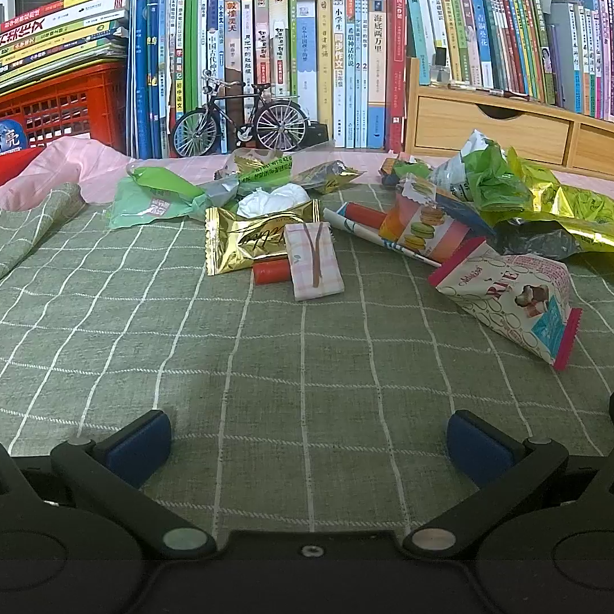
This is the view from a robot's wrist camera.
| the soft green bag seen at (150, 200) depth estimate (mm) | 279 |
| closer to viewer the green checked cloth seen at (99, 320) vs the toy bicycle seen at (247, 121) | green checked cloth |
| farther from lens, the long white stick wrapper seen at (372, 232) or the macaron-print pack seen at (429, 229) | long white stick wrapper |
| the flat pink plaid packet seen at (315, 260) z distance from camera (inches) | 8.7 |
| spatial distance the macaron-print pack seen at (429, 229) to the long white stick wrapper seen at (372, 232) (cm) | 5.5 |
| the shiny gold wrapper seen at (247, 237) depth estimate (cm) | 23.7 |
